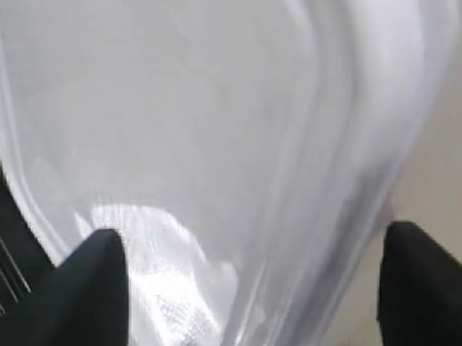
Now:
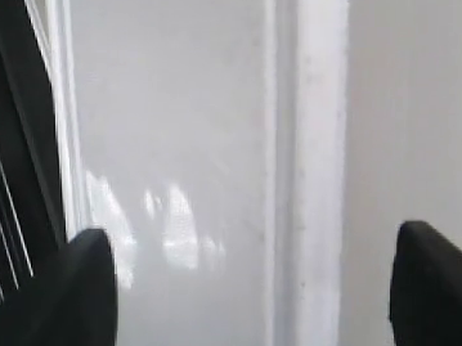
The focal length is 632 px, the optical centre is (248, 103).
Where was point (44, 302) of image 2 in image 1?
on the gripper
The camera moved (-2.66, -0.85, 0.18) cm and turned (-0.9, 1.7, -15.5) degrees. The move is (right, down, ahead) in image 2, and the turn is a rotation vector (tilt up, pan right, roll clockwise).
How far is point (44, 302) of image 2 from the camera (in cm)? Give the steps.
In image 1: it moves with the camera, so can't triangulate
Depth by eye ≈ 8.8 cm
